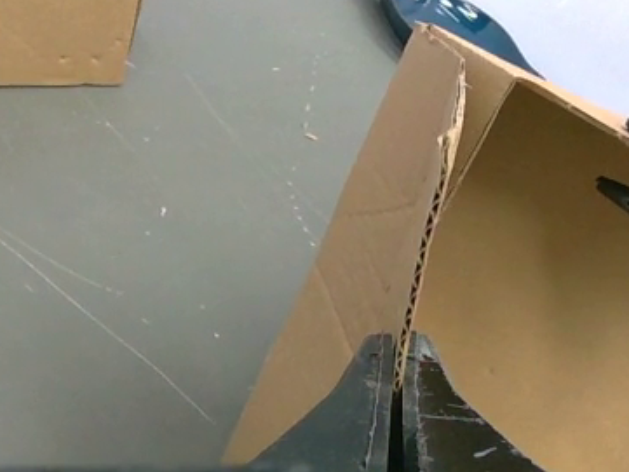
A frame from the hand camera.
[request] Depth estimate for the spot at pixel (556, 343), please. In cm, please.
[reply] about 25.7 centimeters
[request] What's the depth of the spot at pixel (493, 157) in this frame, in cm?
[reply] about 22.7 centimeters
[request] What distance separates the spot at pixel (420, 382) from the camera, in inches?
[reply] about 4.3 inches
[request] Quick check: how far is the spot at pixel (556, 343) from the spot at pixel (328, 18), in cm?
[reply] about 42.0 centimeters
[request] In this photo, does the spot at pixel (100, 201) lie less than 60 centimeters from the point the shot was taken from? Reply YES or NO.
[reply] YES
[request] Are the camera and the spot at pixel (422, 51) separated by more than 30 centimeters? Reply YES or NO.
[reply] NO
